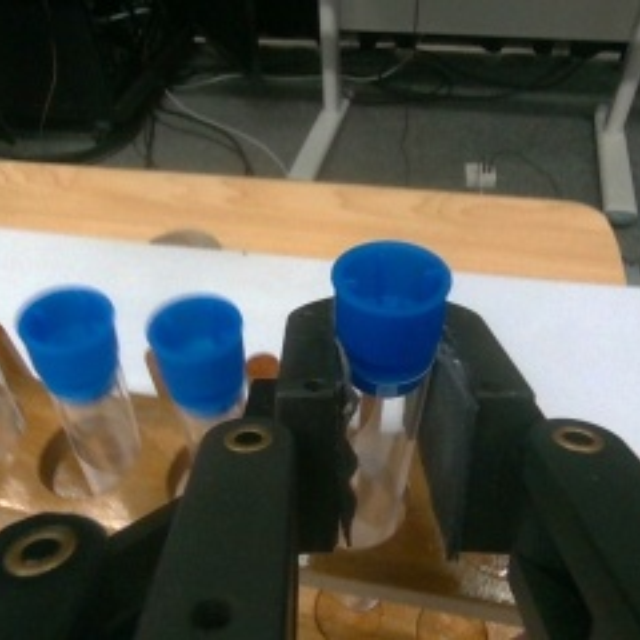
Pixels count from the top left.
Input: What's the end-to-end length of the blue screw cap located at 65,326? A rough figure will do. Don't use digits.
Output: two centimetres
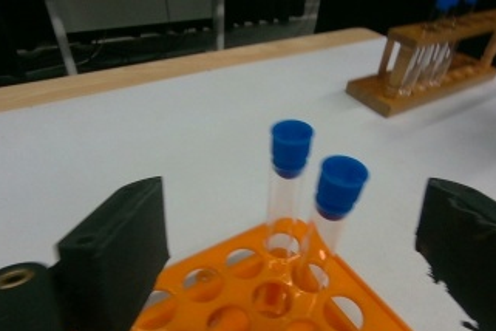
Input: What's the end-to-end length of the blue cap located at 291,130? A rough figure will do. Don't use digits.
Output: two centimetres
